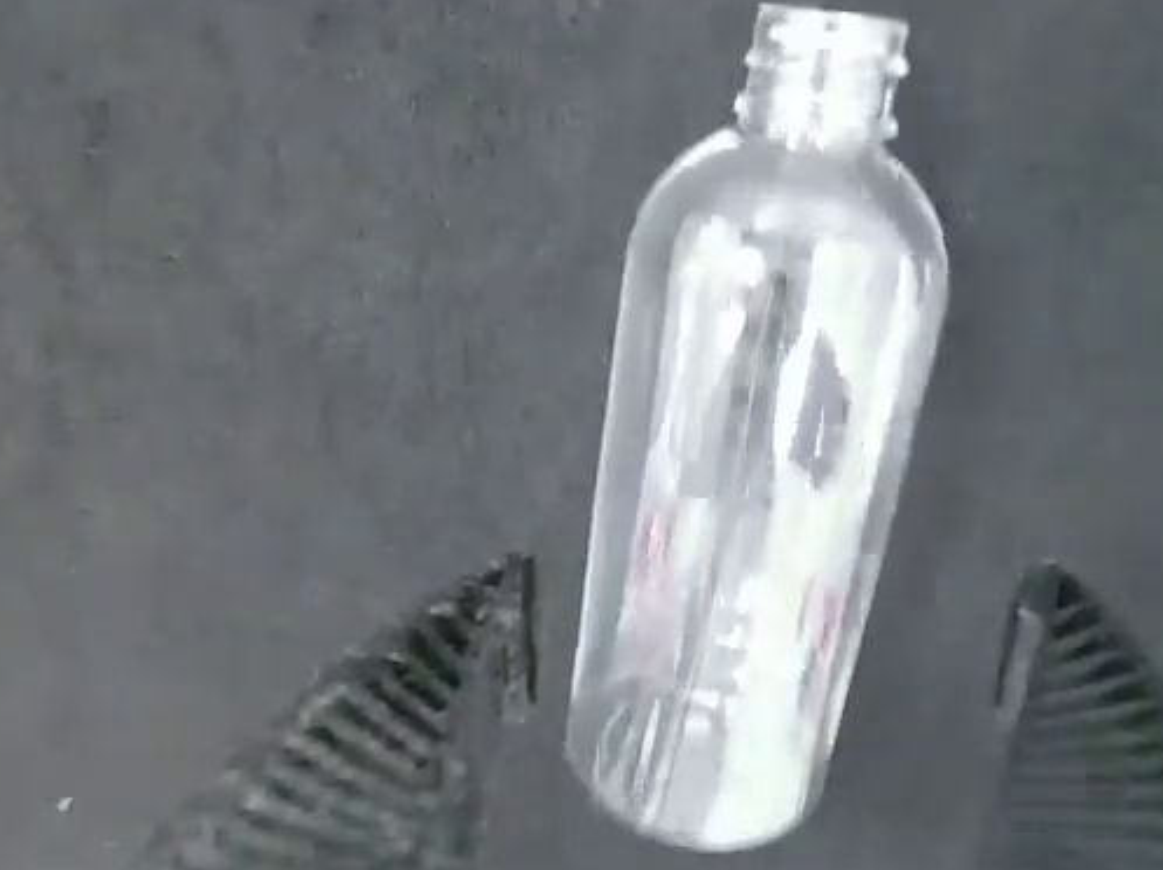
Determine whether the capless bottle is narrower than 7cm. (yes/no) yes
what length is the capless bottle
Give it in cm. Leave out the unit. 11.6
